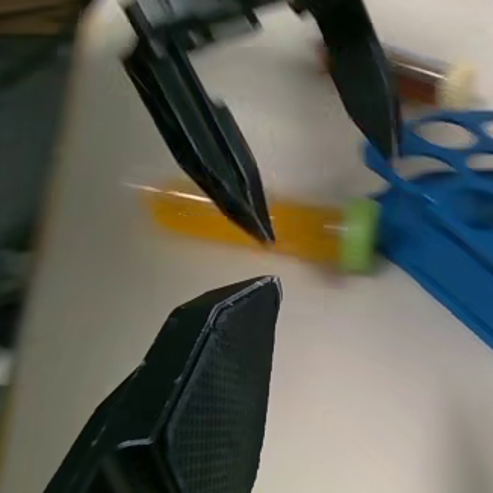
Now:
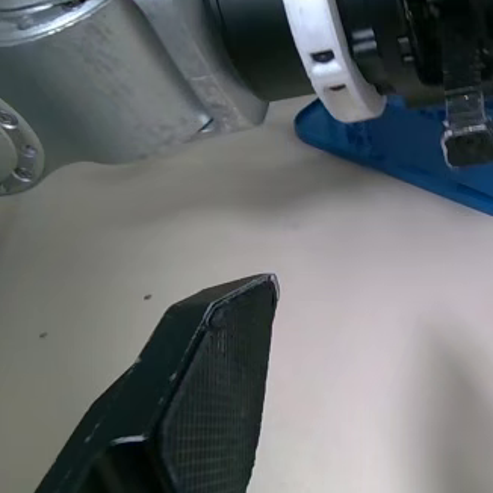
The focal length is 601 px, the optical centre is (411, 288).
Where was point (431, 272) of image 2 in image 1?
[427, 394]
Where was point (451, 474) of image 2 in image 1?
out of view
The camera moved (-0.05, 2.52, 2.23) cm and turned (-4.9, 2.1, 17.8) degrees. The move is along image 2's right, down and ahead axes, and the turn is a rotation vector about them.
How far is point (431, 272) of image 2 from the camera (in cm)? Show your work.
Same point in image 1: (427, 394)
Lens distortion: small
Corrected for the turn = (427, 394) rotated by (4.9, -2.1, -17.8) degrees = (429, 336)
Disparity in y = 336 − 272 = 64 px
Pixels from centre = 336 − 288 = 48 px
Depth = (focal length × move down − pixels from centre × move ahead) ÷ disparity = (601 × 2.52 − 48 × 2.23) ÷ 64 = (1514.52 − 107.04) ÷ 64 = 1407.48 ÷ 64 = 22.0 cm
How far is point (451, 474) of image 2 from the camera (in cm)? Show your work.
Same point in image 1: out of view, so can't triangulate
Depth ≈ 16.9 cm
